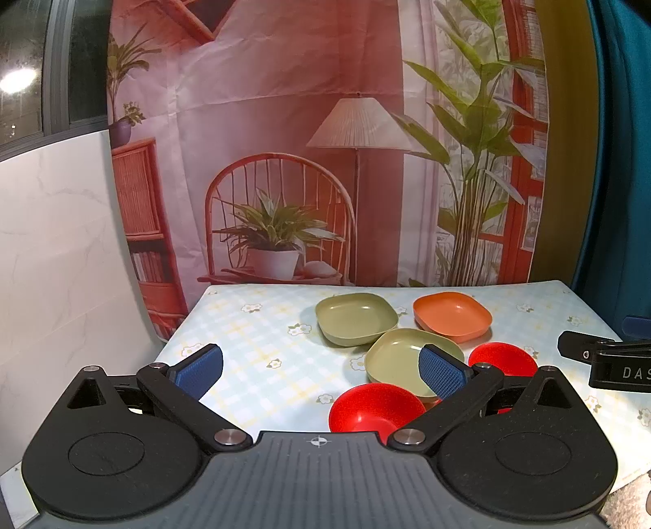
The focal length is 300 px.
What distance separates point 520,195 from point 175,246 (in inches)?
34.96

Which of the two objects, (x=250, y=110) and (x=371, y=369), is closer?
(x=371, y=369)

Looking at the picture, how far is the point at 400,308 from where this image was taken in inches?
22.77

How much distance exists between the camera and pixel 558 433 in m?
0.048

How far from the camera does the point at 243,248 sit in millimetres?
742

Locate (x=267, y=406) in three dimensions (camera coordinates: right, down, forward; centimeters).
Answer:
(-7.4, 17.6, 37.3)

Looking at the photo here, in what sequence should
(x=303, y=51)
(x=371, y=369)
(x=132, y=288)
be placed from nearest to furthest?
1. (x=371, y=369)
2. (x=303, y=51)
3. (x=132, y=288)

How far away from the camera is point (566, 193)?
1.874 ft

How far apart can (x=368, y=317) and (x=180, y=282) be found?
1.847ft

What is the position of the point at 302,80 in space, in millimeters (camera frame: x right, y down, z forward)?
(-43, -407, 552)

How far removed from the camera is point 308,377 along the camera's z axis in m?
0.421

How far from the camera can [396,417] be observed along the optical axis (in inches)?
13.23

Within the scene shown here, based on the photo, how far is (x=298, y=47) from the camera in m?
0.518

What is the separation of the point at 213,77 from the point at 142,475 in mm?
744

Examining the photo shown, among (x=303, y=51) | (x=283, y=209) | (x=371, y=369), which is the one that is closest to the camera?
(x=371, y=369)

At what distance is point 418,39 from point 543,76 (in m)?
0.313

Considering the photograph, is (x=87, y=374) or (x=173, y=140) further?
(x=173, y=140)

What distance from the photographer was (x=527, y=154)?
0.545 meters

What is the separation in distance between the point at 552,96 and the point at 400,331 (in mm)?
655

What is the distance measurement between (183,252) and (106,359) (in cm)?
52.4

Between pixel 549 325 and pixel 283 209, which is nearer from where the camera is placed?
pixel 549 325

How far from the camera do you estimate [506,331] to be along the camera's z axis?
1.578ft

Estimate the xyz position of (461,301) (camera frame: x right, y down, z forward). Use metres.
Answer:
(0.271, 0.055, 0.553)
